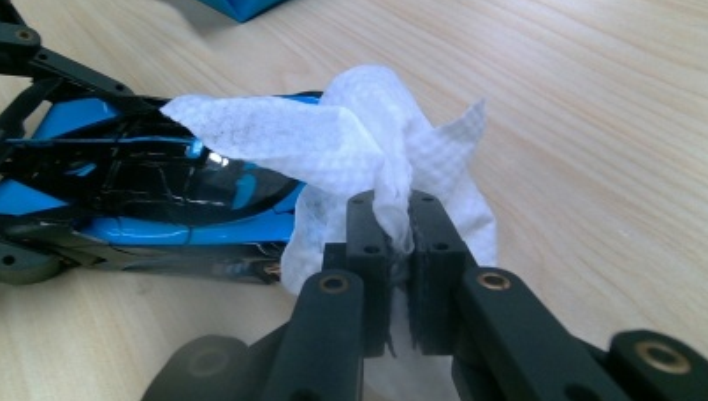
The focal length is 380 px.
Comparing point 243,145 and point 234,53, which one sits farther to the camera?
point 234,53

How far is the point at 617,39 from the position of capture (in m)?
0.170

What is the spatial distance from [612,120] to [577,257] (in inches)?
2.50

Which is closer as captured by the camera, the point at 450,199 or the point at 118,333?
the point at 450,199

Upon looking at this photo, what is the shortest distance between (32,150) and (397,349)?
142 mm

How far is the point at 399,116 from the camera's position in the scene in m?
0.100

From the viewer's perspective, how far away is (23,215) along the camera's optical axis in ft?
0.397

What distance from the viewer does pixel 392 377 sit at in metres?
0.087

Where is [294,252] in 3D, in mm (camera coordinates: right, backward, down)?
(-15, -97, 13)

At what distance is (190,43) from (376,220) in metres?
0.184

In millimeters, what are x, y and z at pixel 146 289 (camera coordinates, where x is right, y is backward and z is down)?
(-72, -132, 31)

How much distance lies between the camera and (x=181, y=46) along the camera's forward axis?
0.211m

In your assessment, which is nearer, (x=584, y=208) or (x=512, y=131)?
(x=584, y=208)

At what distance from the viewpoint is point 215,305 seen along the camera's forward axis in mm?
126

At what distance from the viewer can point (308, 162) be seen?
0.098 metres

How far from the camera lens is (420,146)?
10.1 cm
